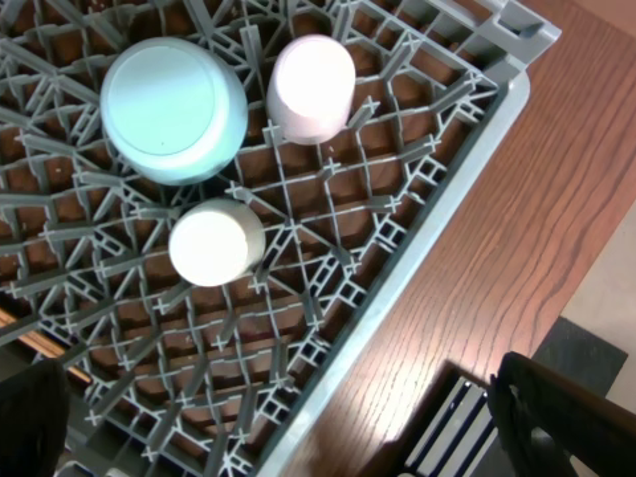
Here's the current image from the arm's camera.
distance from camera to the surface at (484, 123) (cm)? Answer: 40
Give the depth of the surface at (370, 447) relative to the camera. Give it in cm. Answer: 44
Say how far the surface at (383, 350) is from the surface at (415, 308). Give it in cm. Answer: 5
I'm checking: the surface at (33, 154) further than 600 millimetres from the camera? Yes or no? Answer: No
